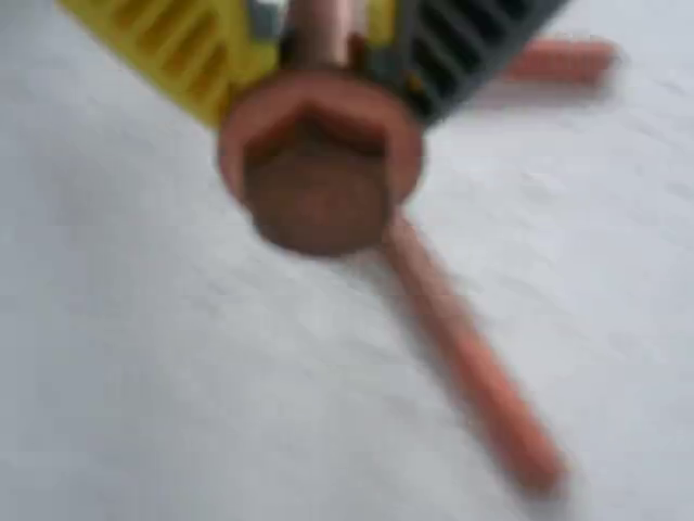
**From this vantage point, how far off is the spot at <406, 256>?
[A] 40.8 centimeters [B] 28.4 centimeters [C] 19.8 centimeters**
C

